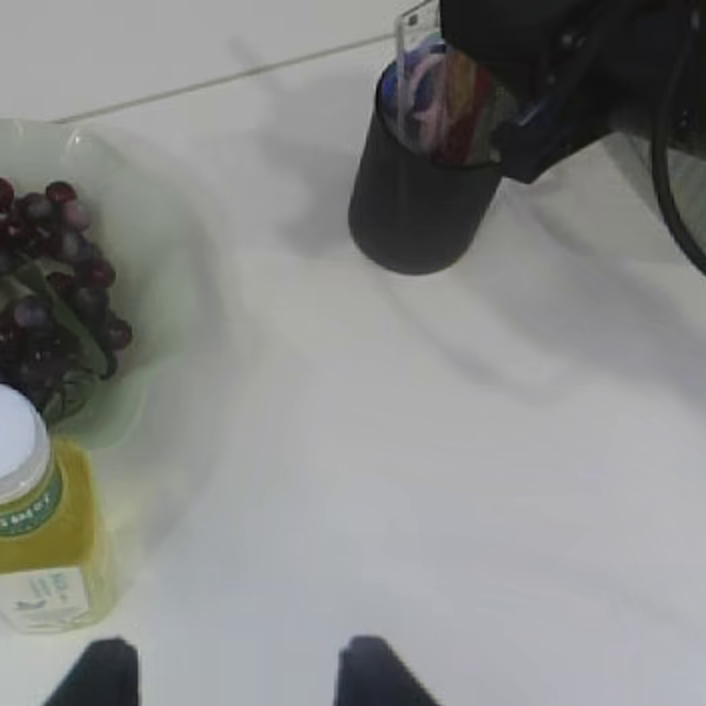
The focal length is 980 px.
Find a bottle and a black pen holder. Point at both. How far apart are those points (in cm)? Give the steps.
Bottle: at (27, 535), depth ≈ 38.4 cm
Black pen holder: at (417, 211), depth ≈ 54.6 cm
Offset in the image plane ≈ 24.7 cm
Depth offset = 54.6 - 38.4 = 16.2 cm
Distance = √(offset in the image plane² + depth offset²) = √(24.7² + 16.2²) = 29.5 cm
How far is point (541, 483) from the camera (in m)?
0.553
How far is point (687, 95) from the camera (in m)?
0.363
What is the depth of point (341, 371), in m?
0.577
